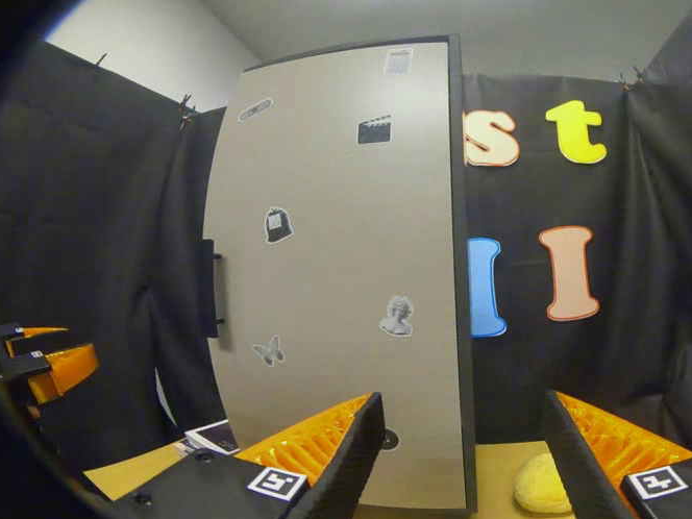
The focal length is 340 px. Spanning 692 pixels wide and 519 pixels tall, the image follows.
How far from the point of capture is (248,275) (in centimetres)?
44.9

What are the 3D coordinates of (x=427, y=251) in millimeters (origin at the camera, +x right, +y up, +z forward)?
(92, 10, 369)

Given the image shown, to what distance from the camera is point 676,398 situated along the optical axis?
47.0 centimetres

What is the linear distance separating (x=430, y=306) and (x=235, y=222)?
30.2 centimetres

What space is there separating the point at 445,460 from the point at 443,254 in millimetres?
302

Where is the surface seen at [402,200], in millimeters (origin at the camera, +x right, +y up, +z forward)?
(65, 79, 383)

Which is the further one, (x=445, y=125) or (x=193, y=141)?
(x=193, y=141)

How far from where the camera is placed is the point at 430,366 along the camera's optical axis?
0.358m

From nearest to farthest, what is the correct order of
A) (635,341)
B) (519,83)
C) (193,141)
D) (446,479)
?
1. (446,479)
2. (635,341)
3. (519,83)
4. (193,141)

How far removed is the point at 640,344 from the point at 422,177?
81.6 centimetres

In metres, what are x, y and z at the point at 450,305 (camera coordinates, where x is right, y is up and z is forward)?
(0.115, -0.060, 0.356)

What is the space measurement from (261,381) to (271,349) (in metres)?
0.061

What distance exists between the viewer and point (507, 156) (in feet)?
2.834

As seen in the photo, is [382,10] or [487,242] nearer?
[487,242]

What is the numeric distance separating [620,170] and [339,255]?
91.4 cm

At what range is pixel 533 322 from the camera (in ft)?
2.534

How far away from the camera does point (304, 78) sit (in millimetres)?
450

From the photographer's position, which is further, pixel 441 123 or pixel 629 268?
pixel 629 268

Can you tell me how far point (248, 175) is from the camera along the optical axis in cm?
46.2

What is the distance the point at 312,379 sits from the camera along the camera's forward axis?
1.340 feet

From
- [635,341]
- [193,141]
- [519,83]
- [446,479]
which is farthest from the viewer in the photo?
[193,141]

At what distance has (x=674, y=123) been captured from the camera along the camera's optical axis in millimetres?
464

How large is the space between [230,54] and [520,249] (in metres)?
2.504
